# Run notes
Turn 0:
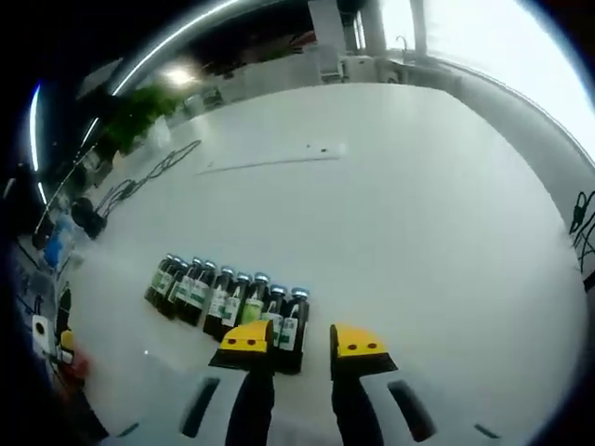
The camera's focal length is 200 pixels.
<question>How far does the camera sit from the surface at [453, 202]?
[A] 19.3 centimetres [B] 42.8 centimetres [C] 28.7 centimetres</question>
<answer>A</answer>
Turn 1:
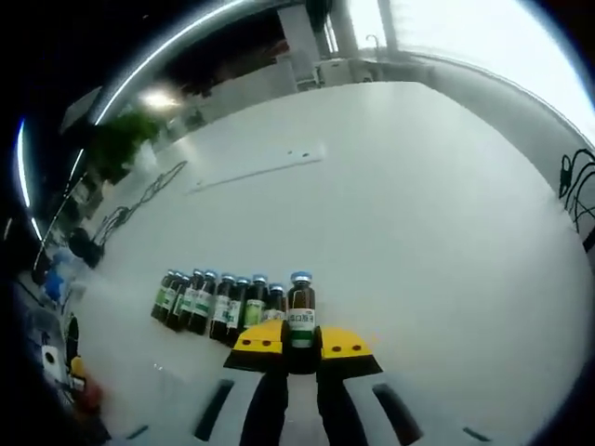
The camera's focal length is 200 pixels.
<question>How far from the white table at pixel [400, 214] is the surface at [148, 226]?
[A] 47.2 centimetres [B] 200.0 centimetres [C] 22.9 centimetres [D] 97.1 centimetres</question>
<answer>A</answer>
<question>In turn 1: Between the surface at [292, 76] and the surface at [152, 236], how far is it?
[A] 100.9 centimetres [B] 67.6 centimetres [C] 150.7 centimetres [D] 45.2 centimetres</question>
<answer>A</answer>
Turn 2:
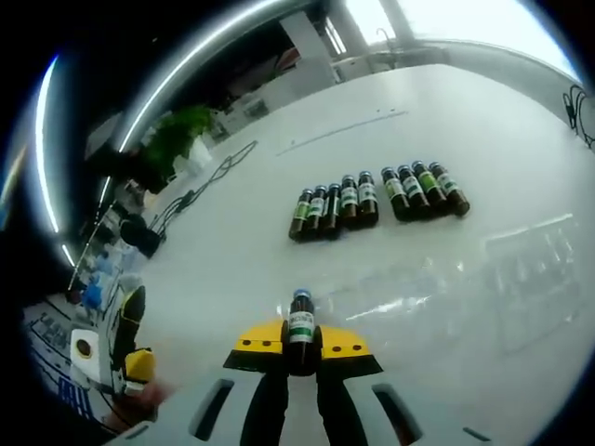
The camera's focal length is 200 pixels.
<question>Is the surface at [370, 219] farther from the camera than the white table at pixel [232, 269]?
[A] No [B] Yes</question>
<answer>A</answer>
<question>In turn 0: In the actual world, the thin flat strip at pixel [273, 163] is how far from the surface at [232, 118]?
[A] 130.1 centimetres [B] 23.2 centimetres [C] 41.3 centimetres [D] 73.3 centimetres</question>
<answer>C</answer>
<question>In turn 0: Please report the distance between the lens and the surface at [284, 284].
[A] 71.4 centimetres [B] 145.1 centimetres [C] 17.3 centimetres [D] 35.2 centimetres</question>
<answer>C</answer>
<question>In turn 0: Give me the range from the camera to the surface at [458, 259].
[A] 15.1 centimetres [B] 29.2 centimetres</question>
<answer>A</answer>
